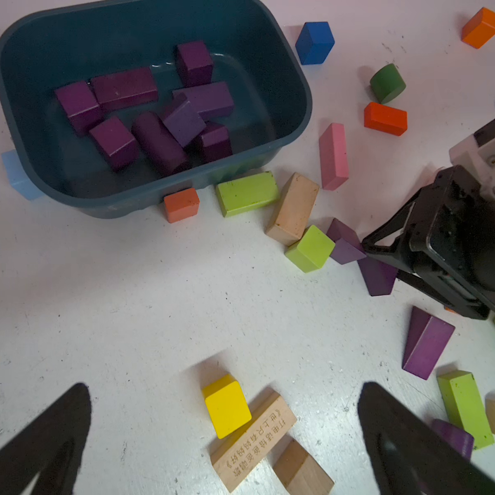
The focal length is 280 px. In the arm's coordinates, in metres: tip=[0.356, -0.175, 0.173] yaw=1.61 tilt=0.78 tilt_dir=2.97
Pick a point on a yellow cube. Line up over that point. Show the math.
Yellow cube: pixel (224, 397)
Spot straight below the gripper: (188, 359)
Error right in the picture: about 0.025 m
Error up in the picture: about -0.024 m
Picture right, in the arm's axes = (cos(yaw), sin(yaw)) = (cos(1.61), sin(1.61)) = (-0.039, 0.999)
Picture up, in the arm's axes = (-sin(yaw), cos(yaw)) = (-0.999, -0.039)
Move = error right * picture right + error up * picture up = 0.025 * (-0.039, 0.999) + (-0.024) * (-0.999, -0.039) = (0.023, 0.026) m
Target = tip + move = (0.356, -0.175) + (0.023, 0.026) = (0.379, -0.149) m
Distance to move = sqrt(0.023^2 + 0.026^2) = 0.035 m
Lined up already (within 0.02 m)? 0.035 >= 0.02, so no
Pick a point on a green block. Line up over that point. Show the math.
Green block: pixel (463, 403)
Spot straight below the gripper: (188, 359)
Error right in the picture: about 0.260 m
Error up in the picture: about -0.041 m
Picture right, in the arm's axes = (cos(yaw), sin(yaw)) = (cos(1.61), sin(1.61)) = (-0.039, 0.999)
Picture up, in the arm's axes = (-sin(yaw), cos(yaw)) = (-0.999, -0.039)
Move = error right * picture right + error up * picture up = 0.260 * (-0.039, 0.999) + (-0.041) * (-0.999, -0.039) = (0.031, 0.261) m
Target = tip + move = (0.356, -0.175) + (0.031, 0.261) = (0.387, 0.086) m
Distance to move = sqrt(0.031^2 + 0.261^2) = 0.263 m
Lined up already (within 0.02 m)? 0.263 >= 0.02, so no
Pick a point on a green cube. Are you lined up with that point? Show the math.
Green cube: pixel (309, 251)
Spot straight below the gripper: (188, 359)
Error right in the picture: about 0.104 m
Error up in the picture: about 0.087 m
Picture right, in the arm's axes = (cos(yaw), sin(yaw)) = (cos(1.61), sin(1.61)) = (-0.039, 0.999)
Picture up, in the arm's axes = (-sin(yaw), cos(yaw)) = (-0.999, -0.039)
Move = error right * picture right + error up * picture up = 0.104 * (-0.039, 0.999) + 0.087 * (-0.999, -0.039) = (-0.091, 0.101) m
Target = tip + move = (0.356, -0.175) + (-0.091, 0.101) = (0.265, -0.074) m
Distance to move = sqrt((-0.091)^2 + 0.101^2) = 0.136 m
Lined up (within 0.02 m)? 0.136 >= 0.02, so no
